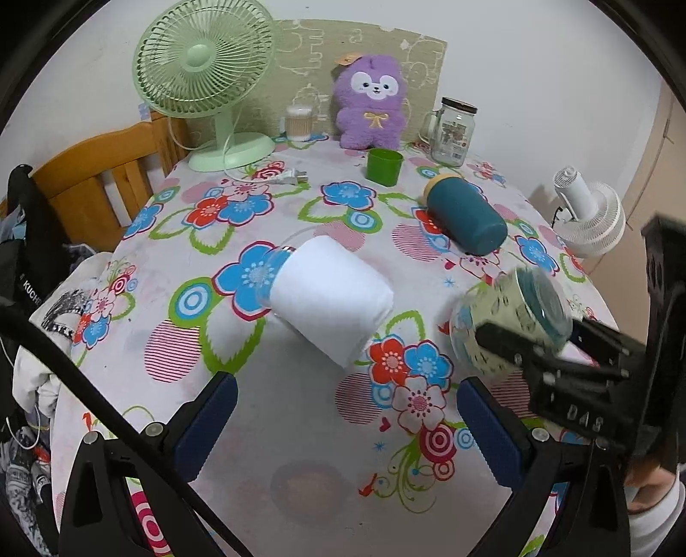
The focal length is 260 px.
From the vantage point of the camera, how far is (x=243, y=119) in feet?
1.462

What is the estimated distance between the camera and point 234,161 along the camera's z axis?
377mm

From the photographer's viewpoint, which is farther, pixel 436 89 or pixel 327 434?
pixel 436 89

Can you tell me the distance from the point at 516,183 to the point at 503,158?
0.116 m

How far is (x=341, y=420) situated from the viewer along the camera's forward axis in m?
0.163

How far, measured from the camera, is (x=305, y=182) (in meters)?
0.351

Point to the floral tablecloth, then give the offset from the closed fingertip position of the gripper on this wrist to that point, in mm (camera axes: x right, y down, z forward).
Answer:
(300, 429), offset (-29, 51, 26)

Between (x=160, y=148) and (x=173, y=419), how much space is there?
1.989ft

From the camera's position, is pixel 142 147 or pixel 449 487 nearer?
pixel 449 487

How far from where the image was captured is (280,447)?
147 millimetres

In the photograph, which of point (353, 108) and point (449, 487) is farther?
point (353, 108)

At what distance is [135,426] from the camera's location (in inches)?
5.27

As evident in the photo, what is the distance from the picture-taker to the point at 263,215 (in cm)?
29.5

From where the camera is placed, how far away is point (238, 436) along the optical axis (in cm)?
14.8

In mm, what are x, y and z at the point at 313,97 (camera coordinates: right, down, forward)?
(-67, -425, 437)

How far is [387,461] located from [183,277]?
0.791ft

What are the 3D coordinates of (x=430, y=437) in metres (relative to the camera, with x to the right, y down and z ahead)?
(0.059, 0.096, 0.157)

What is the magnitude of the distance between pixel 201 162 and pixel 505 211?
20.95 inches
